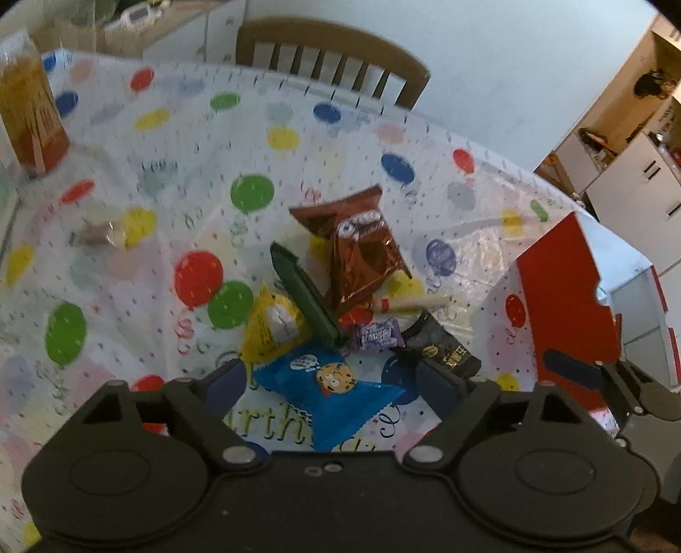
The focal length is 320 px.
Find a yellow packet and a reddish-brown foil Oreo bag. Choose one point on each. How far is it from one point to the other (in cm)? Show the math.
Yellow packet: pixel (275, 325), depth ≈ 19.5 cm
Reddish-brown foil Oreo bag: pixel (365, 252), depth ≈ 23.8 cm
Difference in the image plane ≈ 7.8 cm
Depth difference = 23.8 - 19.5 = 4.3 cm
Distance = √(difference in the image plane² + depth difference²) = √(7.8² + 4.3²) = 8.9 cm
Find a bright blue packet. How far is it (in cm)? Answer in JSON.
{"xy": [313, 375], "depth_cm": 18.6}
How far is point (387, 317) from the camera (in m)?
0.260
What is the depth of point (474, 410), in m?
0.077
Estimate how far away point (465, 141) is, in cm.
43.4
